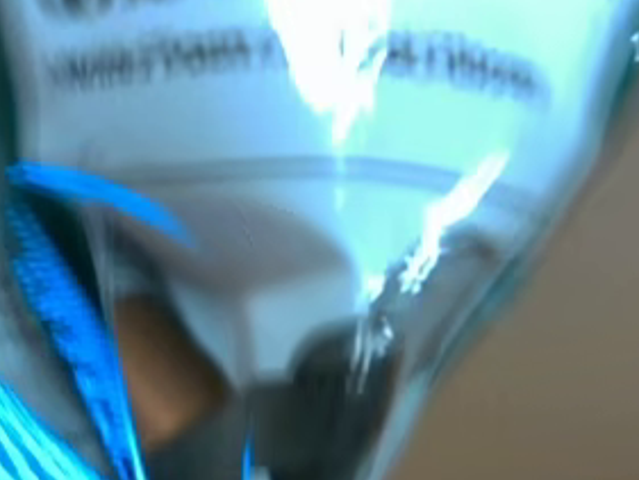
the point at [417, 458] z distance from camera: 43.7 cm.
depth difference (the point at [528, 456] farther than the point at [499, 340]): 8.3 cm.
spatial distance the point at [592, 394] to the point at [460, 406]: 6.4 cm.
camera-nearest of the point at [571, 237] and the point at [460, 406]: The point at [571, 237].
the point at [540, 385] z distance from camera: 37.9 cm.
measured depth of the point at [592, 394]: 38.7 cm.
